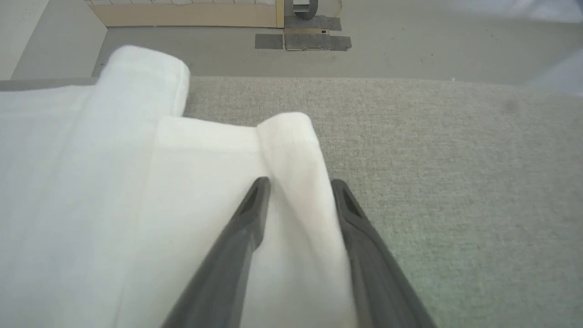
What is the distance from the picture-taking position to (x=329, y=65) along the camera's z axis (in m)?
0.565

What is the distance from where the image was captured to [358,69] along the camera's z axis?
565mm

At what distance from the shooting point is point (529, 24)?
64.7 centimetres

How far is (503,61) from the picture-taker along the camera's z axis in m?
0.594

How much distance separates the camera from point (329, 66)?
56.4cm

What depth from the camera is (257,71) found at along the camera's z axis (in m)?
0.555

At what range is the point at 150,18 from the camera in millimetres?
556

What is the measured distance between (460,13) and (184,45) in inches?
31.53

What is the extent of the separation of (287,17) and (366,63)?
0.795 feet

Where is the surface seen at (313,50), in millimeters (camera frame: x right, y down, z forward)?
(59, -293, 576)

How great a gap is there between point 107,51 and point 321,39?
1.852 feet

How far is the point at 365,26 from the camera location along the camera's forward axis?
23.96 inches

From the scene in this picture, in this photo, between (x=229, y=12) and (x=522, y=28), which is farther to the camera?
(x=522, y=28)

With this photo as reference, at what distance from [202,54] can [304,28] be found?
27.8 cm

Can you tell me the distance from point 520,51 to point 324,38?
57.8cm

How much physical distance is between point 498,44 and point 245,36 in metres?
0.718

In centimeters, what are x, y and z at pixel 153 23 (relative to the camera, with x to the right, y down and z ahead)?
(-36.3, -37.0, 57.1)

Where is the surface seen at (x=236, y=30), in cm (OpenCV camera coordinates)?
(-14.5, -35.6, 58.8)

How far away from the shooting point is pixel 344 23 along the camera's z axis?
1.997 feet

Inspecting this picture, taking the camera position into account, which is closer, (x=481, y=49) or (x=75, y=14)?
(x=75, y=14)
